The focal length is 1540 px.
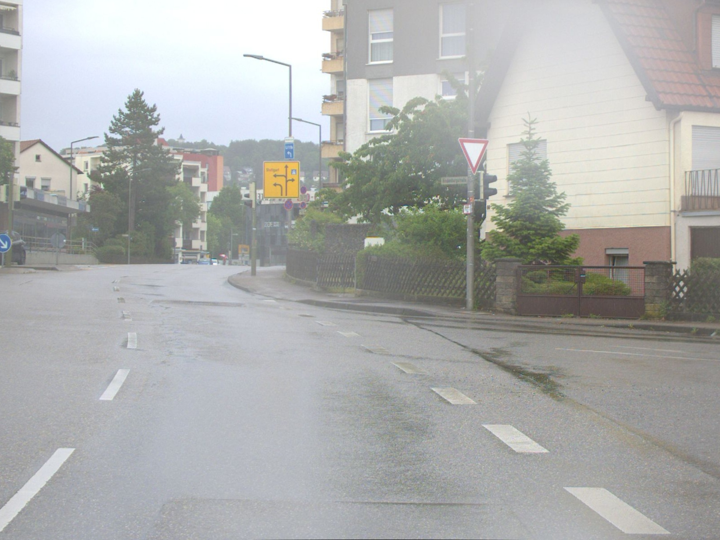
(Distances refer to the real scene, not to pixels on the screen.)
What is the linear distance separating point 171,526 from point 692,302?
70.6 ft

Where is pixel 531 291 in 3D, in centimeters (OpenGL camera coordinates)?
(346, -44, -3102)

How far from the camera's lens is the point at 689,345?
2239 centimetres

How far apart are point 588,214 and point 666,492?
86.1 ft

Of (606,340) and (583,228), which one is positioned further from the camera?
(583,228)

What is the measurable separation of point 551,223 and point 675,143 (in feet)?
10.8

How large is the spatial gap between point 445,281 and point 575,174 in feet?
16.0

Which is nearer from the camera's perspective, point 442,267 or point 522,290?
point 522,290

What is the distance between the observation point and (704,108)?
32418 mm

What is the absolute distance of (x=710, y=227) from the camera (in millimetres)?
32148

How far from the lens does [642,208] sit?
3363 cm

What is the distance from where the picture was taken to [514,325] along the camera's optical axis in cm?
2717

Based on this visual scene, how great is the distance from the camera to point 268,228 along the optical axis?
5124 cm

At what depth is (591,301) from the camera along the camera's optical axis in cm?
3012

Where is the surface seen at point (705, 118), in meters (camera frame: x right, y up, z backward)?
(7.31, 3.19, -32.53)

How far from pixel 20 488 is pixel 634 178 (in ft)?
86.8

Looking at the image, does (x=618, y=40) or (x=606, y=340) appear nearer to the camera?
(x=606, y=340)

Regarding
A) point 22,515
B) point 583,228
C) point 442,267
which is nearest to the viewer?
point 22,515

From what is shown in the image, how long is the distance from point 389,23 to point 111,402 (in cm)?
5253

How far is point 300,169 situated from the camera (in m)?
62.4

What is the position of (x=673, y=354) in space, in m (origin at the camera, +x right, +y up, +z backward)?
(4.10, -1.11, -20.13)

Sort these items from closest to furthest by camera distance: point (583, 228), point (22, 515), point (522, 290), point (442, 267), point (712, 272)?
point (22, 515), point (712, 272), point (522, 290), point (442, 267), point (583, 228)

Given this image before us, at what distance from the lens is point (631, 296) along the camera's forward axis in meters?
29.5
